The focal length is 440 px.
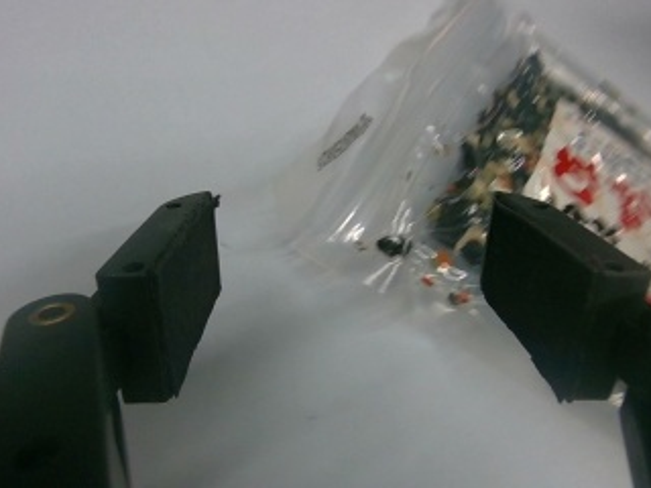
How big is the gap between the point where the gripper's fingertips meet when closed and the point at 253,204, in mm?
46

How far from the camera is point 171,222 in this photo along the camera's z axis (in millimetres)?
89

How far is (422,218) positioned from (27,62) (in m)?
0.14

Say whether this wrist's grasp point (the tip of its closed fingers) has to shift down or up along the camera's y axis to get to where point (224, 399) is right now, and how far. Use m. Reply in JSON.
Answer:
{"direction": "down", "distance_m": 0.045}

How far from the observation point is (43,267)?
0.12 m

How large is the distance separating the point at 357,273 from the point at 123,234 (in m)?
0.07

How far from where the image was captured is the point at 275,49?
0.582 feet

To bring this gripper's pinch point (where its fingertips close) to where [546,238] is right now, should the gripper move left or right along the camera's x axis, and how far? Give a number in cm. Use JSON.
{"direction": "right", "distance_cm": 3.8}

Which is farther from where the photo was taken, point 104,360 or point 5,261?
point 5,261

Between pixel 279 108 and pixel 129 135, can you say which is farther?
pixel 279 108

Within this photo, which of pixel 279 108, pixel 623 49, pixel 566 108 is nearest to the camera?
pixel 279 108

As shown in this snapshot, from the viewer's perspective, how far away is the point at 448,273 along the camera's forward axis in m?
0.14

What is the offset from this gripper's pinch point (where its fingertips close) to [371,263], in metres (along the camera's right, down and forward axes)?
(0.010, 0.011, 0.030)

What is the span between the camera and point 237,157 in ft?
0.49

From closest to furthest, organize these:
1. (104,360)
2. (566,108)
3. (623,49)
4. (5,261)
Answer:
(104,360), (5,261), (566,108), (623,49)

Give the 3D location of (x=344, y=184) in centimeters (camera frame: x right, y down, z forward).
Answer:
(0.7, -2.1, 15.2)

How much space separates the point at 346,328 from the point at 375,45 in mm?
133

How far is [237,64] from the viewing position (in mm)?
168

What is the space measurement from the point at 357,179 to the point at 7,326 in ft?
0.36

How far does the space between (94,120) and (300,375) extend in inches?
3.98

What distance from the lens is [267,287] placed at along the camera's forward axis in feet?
0.43

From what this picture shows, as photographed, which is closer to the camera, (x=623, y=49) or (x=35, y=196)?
(x=35, y=196)

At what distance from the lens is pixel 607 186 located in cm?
18.0

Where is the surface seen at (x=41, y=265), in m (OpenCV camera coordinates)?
(-0.074, 0.006, 0.115)

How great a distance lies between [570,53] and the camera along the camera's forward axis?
0.25m

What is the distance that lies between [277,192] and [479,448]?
0.333 feet

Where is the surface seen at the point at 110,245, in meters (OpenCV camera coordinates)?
(-0.060, 0.000, 0.123)
